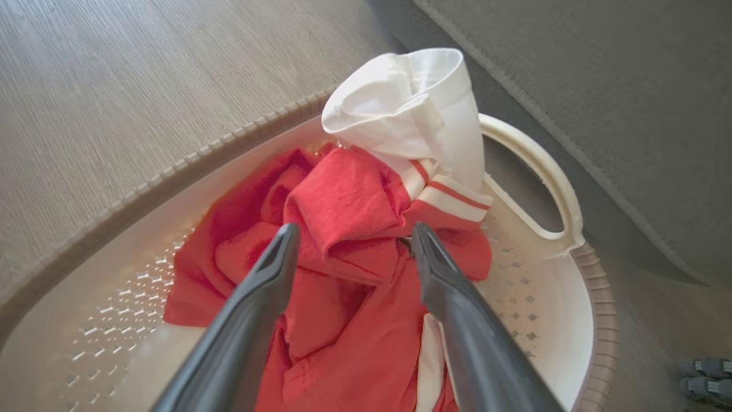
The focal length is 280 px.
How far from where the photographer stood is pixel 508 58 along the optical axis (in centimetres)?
23.8

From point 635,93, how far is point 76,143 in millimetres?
513

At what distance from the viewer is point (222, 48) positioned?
363 mm

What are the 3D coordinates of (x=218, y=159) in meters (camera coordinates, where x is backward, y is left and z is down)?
(-0.154, 0.080, -0.021)

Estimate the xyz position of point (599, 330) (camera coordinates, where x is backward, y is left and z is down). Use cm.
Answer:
(-15.5, -13.6, 7.7)

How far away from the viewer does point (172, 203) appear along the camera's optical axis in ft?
0.493

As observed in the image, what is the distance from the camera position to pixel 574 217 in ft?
0.521

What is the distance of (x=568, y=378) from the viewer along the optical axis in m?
0.154

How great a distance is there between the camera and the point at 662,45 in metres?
0.164

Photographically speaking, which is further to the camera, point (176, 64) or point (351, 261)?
point (176, 64)

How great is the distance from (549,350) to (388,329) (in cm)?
10.4

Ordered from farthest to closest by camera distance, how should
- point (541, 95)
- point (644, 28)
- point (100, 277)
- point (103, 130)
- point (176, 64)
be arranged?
point (176, 64) > point (103, 130) > point (541, 95) > point (644, 28) > point (100, 277)

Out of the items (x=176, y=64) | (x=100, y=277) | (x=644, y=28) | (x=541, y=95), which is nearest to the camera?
(x=100, y=277)

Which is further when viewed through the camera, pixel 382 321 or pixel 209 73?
pixel 209 73

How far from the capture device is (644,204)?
0.225m

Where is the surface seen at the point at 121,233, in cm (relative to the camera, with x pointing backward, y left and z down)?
(-13.7, 12.2, 1.8)

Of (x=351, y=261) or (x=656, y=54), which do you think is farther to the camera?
(x=656, y=54)

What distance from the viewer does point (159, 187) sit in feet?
0.457

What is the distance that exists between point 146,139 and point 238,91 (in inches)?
4.59

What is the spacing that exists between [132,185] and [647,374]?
25.38 inches

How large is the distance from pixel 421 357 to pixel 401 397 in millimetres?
27

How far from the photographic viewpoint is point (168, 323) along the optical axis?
0.199 metres

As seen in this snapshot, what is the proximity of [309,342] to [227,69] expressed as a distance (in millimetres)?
346
